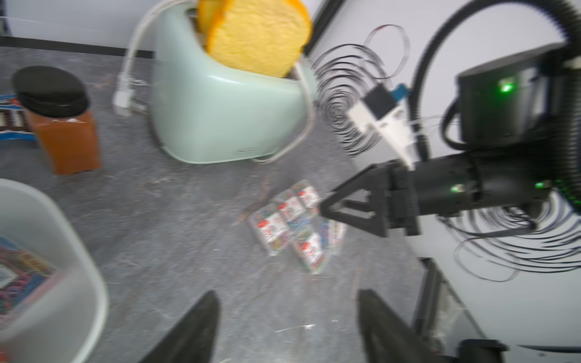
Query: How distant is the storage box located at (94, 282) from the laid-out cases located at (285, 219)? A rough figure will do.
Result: approx. 24 cm
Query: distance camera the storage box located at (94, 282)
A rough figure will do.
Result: approx. 16 cm
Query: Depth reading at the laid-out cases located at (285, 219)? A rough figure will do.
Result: approx. 35 cm
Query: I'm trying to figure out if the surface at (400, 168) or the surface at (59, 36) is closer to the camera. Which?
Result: the surface at (400, 168)
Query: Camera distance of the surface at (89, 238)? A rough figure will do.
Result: approx. 22 cm
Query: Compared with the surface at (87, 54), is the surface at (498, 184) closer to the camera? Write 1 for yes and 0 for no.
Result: 1
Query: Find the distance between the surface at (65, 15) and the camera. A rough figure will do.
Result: approx. 30 cm
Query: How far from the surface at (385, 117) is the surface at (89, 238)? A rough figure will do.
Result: approx. 34 cm
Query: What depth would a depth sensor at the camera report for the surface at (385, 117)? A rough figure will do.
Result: approx. 22 cm
